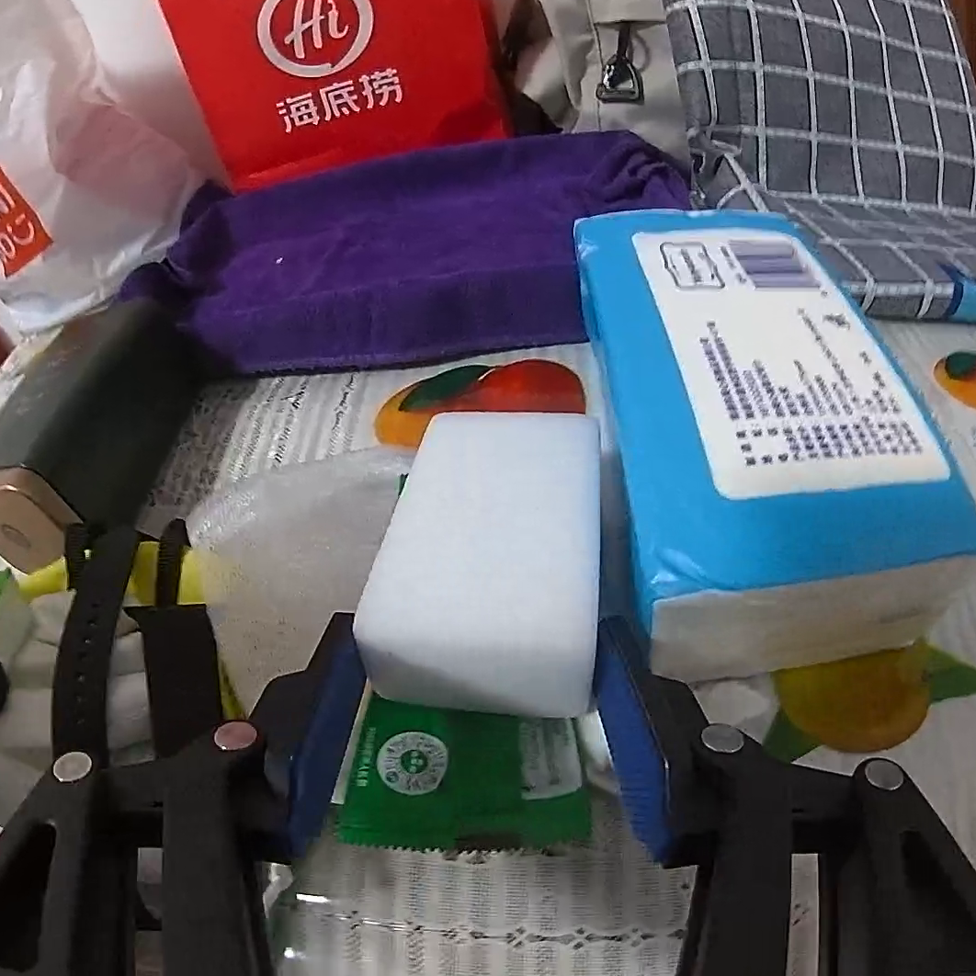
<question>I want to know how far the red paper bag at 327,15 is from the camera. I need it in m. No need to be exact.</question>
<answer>It's about 0.28 metres away.</answer>
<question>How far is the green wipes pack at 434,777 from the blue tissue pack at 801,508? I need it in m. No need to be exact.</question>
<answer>The distance is about 0.10 metres.</answer>
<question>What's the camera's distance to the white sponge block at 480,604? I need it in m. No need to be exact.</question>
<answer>I'd say 0.11 metres.</answer>
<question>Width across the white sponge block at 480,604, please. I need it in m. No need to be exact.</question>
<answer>0.05 metres</answer>
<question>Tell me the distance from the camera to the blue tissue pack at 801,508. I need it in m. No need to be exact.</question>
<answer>Around 0.10 metres.</answer>
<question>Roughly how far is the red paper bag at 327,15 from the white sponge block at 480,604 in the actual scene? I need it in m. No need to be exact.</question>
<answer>About 0.40 metres apart.</answer>
